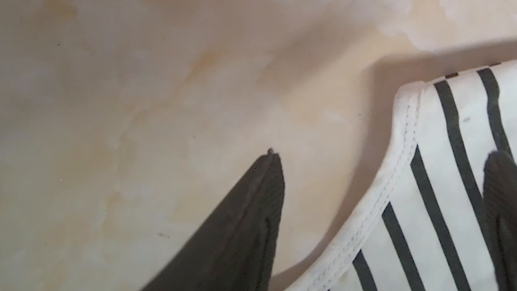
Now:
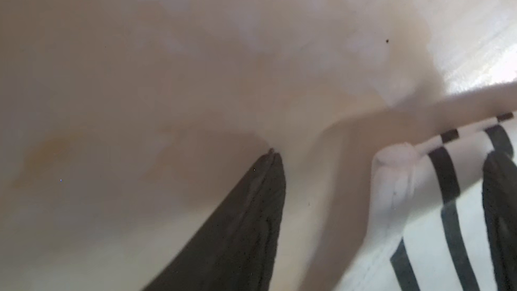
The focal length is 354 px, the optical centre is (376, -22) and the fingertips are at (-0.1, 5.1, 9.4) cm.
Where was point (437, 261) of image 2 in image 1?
[450, 182]
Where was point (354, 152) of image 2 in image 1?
[384, 81]
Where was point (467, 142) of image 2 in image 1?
[463, 79]
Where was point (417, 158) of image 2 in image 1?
[426, 89]
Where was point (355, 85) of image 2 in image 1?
[389, 28]
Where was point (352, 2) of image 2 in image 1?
out of view
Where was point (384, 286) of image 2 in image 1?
[409, 192]
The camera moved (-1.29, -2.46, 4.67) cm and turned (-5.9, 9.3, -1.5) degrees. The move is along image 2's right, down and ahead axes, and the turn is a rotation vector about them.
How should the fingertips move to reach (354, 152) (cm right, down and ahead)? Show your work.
Match in image 1: (384, 81)
Lens distortion: small
Corrected for the turn = (384, 81) rotated by (5.9, -9.3, 1.5) degrees = (324, 43)
Shift in y = 43 - 152 = -109 px
Pixels from centre = 43 - (-22) = 65 px
Depth = (focal length * move down - pixels from centre * move ahead) / shift = (354 * (-2.46) - 65 * 4.67) / (-109) = (-870.84 - 303.55) / (-109) = -1174.39 / (-109) = 10.8 cm
Right of the camera: about -0.7 cm
Down from the camera: about 5.0 cm
Offset = (right, down, depth) - fingertips = (-0.7, 5.0, 10.8) - (-0.1, 5.1, 9.4) = (-0.6, -0.1, 1.4) cm
Would the fingertips close on that exact spot? maybe
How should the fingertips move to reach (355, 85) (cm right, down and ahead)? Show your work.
Match in image 1: (389, 28)
Lens distortion: small
Corrected for the turn = (389, 28) rotated by (5.9, -9.3, 1.5) degrees = (331, -9)
Shift in y = -9 - 85 = -94 px
Pixels from centre = -9 - (-22) = 13 px
Depth = (focal length * move down - pixels from centre * move ahead) / shift = (354 * (-2.46) - 13 * 4.67) / (-94) = (-870.84 - 60.71) / (-94) = -931.55 / (-94) = 9.9 cm
Right of the camera: about -0.6 cm
Down from the camera: about 2.8 cm
Offset = (right, down, depth) - fingertips = (-0.6, 2.8, 9.9) - (-0.1, 5.1, 9.4) = (-0.5, -2.3, 0.5) cm
Would the fingertips close on that exact spot? no
